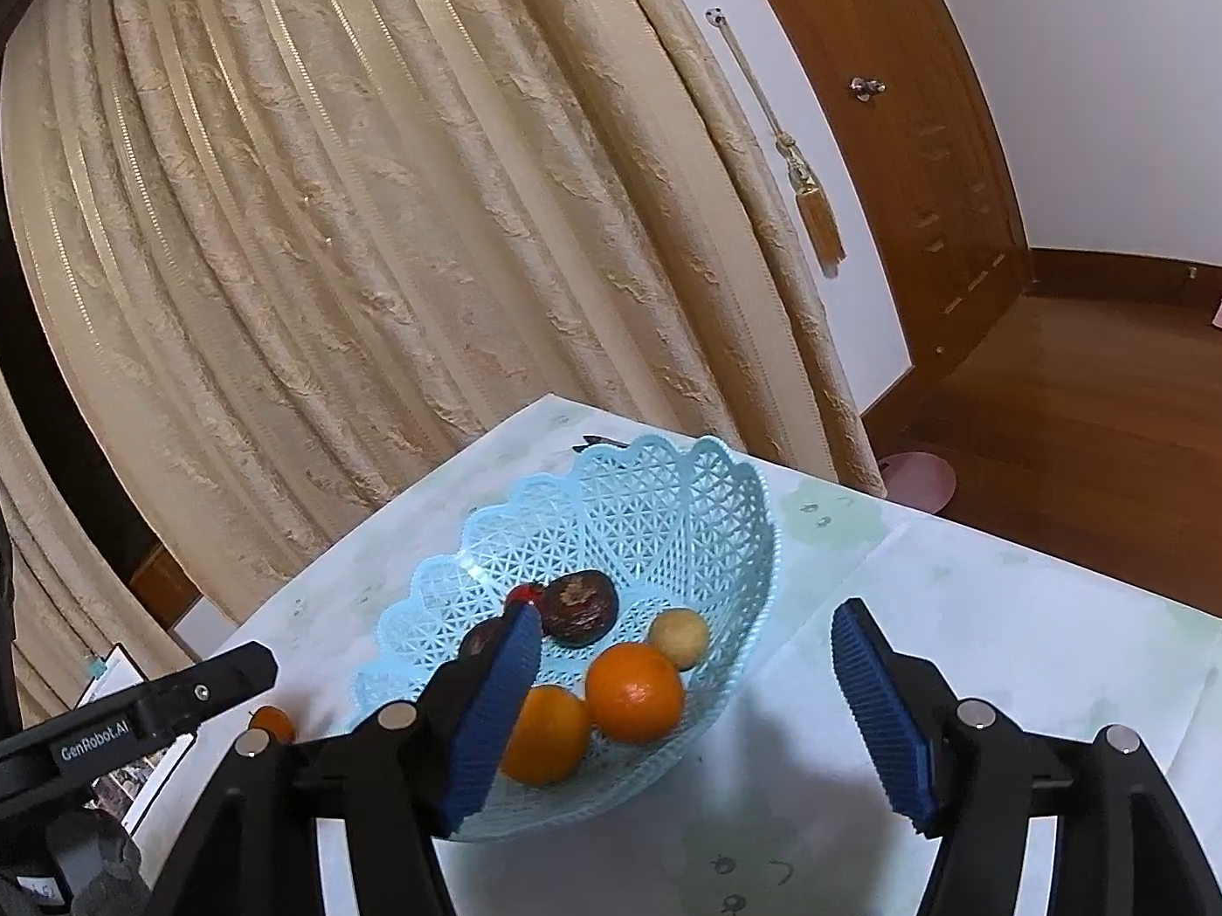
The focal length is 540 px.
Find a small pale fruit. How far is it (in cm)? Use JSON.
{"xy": [680, 635], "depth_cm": 20.3}
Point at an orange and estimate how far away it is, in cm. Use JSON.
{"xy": [636, 694], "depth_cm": 17.4}
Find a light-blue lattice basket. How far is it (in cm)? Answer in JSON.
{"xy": [670, 520], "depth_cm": 26.9}
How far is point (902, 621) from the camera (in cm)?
18.7
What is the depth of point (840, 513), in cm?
25.2
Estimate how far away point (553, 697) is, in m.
0.185
